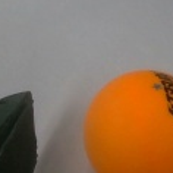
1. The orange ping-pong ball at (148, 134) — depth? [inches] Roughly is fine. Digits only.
3
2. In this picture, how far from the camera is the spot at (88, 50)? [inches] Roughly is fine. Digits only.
6
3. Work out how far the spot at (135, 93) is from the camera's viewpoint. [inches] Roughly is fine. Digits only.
3
